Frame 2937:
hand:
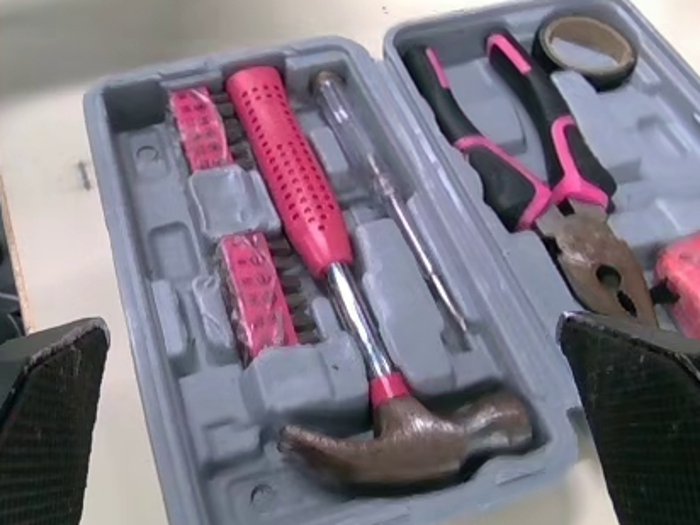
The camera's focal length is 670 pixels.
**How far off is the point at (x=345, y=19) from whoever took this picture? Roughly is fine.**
around 33 cm

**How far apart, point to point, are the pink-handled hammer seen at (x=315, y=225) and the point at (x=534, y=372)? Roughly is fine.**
around 9 cm

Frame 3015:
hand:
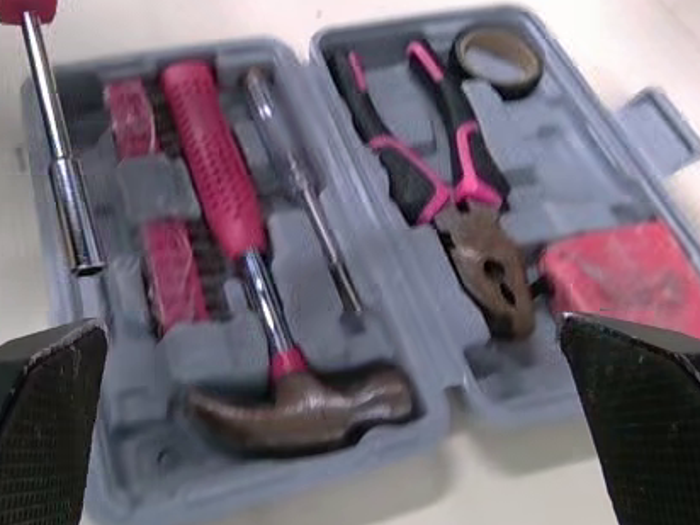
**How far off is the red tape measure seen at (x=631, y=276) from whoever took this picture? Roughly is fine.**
around 26 cm

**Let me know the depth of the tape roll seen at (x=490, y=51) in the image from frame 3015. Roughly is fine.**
around 34 cm

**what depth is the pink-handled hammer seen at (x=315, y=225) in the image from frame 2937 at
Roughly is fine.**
around 24 cm

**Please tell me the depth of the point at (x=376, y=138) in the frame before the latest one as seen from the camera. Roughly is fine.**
around 27 cm

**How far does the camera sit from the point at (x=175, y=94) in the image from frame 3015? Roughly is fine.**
around 28 cm

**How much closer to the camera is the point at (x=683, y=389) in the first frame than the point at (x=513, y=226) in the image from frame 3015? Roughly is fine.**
20 cm

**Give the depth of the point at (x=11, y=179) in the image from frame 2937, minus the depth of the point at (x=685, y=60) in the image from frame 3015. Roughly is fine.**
-11 cm

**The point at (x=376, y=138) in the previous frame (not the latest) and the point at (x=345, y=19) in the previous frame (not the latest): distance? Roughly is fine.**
around 9 cm

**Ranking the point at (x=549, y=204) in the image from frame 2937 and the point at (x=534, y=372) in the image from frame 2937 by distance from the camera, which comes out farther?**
the point at (x=549, y=204) in the image from frame 2937

